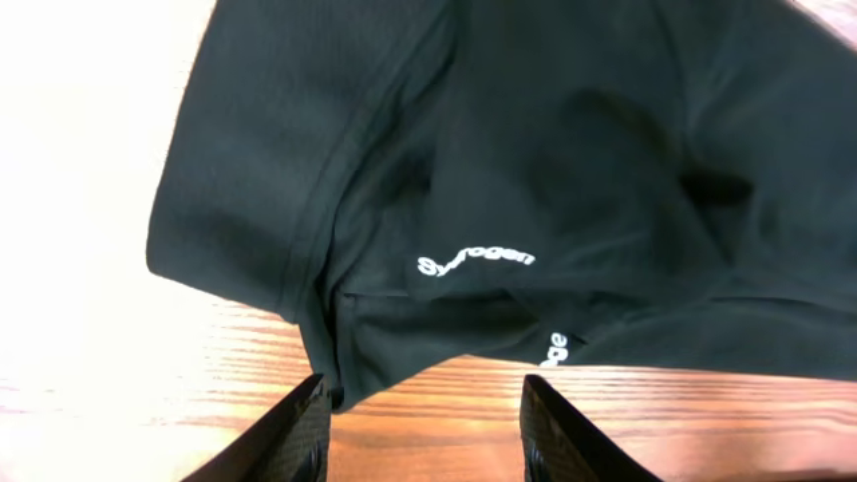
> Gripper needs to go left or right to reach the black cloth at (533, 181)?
Right.
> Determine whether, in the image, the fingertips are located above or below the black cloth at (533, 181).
Below.
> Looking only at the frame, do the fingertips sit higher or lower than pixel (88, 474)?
Higher.
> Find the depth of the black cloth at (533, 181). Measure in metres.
0.203 m.
